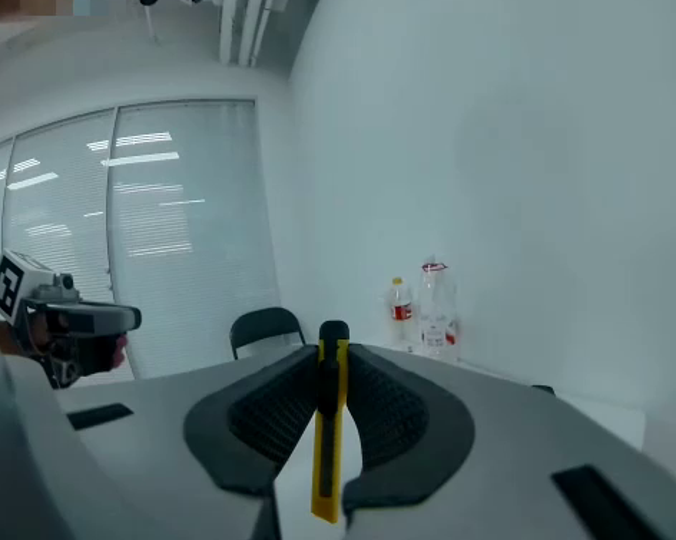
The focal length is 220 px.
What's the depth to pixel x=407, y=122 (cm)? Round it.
53

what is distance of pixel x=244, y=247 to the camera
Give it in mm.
1437

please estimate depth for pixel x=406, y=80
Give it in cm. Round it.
49

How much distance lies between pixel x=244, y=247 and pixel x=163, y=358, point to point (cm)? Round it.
97

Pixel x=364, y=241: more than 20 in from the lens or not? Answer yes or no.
Yes.

